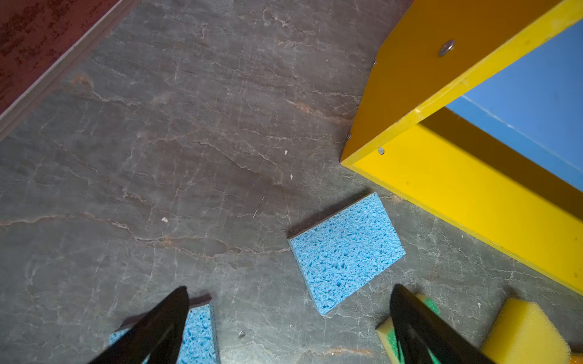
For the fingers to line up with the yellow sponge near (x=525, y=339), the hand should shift 10.7 in right.
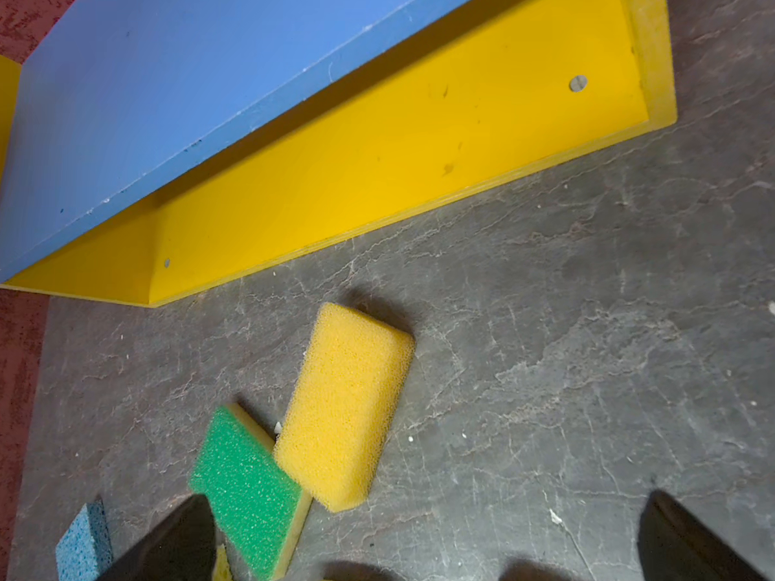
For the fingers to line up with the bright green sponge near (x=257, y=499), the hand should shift 4.7 in left.
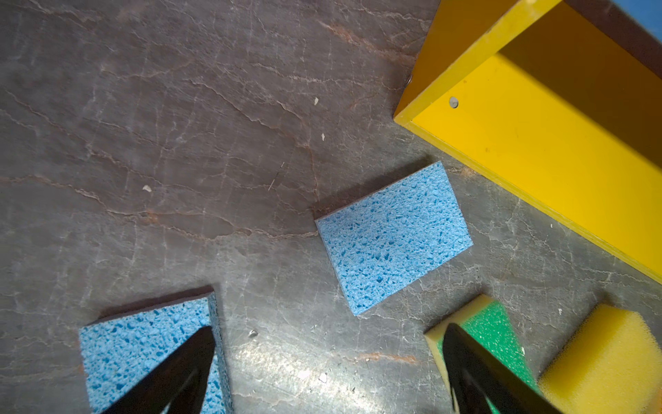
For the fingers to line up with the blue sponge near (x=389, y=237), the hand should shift 2.0 in right.
